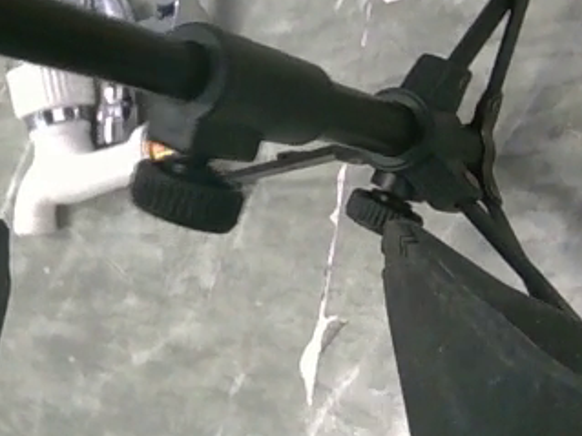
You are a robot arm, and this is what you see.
Out of the point at (x=86, y=214) and the point at (x=121, y=72), the one further from the camera is the point at (x=86, y=214).
Looking at the point at (x=389, y=119) and the point at (x=281, y=243), the camera sits closer to the point at (x=389, y=119).
The point at (x=254, y=254) has a depth from the camera of 31.9 centimeters.
The point at (x=400, y=6) sits 28.8 centimeters from the camera.
The Euclidean distance from the point at (x=86, y=214) to the point at (x=254, y=254) measures 9.5 centimeters.
From the lens, the point at (x=121, y=418) is about 35.3 centimeters away.
The point at (x=121, y=72) lies at a distance from the point at (x=400, y=6) of about 19.1 centimeters.
